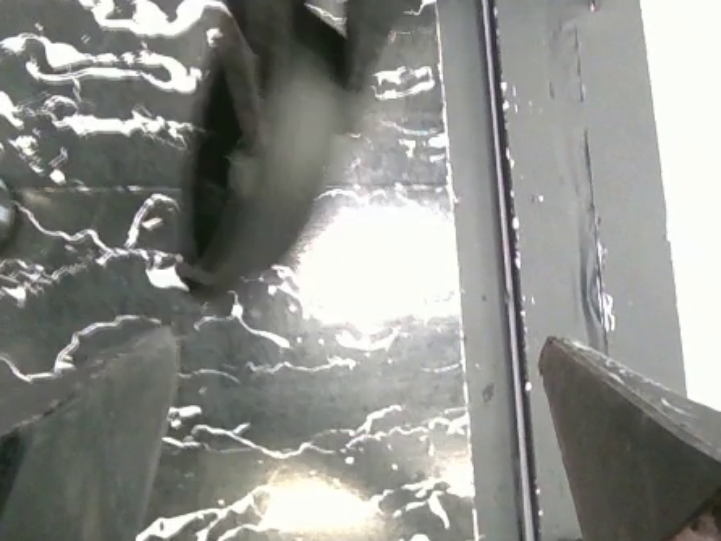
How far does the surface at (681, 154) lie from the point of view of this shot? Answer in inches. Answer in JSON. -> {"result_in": 18.3}
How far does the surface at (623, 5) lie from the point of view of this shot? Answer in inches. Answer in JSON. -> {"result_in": 18.5}
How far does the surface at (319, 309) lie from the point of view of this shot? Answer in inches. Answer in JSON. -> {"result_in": 16.3}
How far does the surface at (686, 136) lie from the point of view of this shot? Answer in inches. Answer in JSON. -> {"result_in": 18.4}
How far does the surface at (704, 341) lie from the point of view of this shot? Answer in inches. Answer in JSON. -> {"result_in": 17.8}
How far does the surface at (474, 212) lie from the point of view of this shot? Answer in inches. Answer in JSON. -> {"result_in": 17.3}
